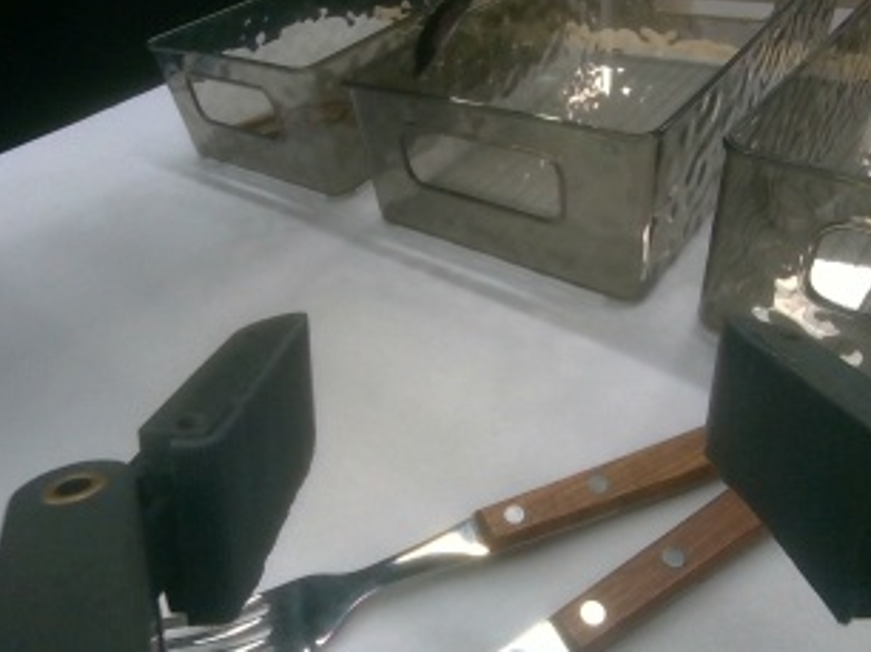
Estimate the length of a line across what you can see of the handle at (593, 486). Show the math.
Actual span ≈ 1.3 cm
Endpoints: (588, 472), (604, 514)
Apparent span = √((604 − 588)² + (514 − 472)²) = 45 px
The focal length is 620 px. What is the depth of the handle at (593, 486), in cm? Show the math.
Distance = focal length × actual span / apparent span = 620 × 1.3 / 45 = 17.9 cm
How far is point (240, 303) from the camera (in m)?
0.295
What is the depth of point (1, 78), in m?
0.532
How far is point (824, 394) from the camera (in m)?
0.075
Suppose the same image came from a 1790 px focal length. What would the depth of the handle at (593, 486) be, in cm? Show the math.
Distance = focal length × actual span / apparent span = 1790 × 1.3 / 45 = 51.7 cm
